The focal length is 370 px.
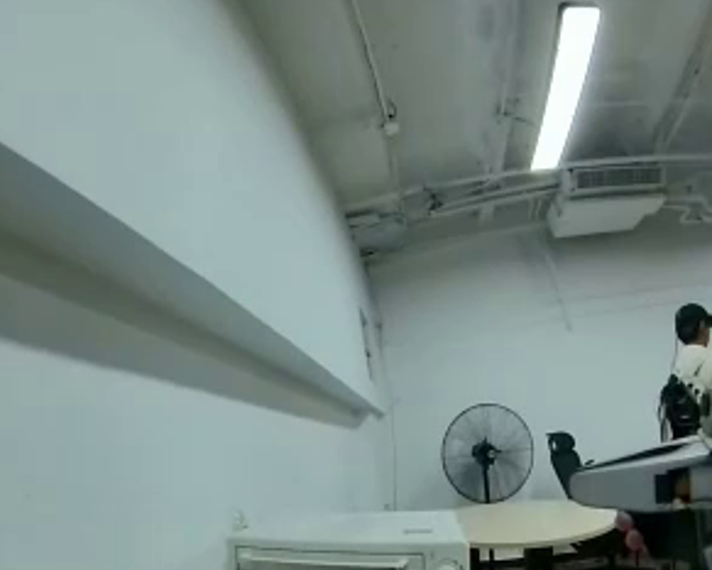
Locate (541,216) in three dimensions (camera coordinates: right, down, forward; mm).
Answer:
(1884, -748, 3866)

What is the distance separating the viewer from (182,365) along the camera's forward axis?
0.77 meters

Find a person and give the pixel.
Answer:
(686,370)

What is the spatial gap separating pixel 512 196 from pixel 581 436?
214.4 centimetres

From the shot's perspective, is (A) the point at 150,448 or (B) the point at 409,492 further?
(B) the point at 409,492

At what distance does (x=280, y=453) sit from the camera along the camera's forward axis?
1.19 metres

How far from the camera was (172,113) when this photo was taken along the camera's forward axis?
71.3cm

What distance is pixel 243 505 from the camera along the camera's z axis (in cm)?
85.0

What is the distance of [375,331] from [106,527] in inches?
125.23

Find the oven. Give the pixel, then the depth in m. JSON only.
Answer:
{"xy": [356, 561], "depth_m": 0.489}

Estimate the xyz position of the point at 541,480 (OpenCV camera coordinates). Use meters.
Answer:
(1.657, 1.529, 2.797)

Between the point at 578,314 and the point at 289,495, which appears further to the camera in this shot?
the point at 578,314

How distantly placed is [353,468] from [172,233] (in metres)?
2.12

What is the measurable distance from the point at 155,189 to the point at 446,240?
12.167ft

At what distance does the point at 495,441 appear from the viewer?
9.443 feet

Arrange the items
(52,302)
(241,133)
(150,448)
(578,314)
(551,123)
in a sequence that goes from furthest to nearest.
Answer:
(578,314), (551,123), (241,133), (150,448), (52,302)

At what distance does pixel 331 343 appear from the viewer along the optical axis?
1625mm

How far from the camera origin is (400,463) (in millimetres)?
3093

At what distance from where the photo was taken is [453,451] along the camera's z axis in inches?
113.90
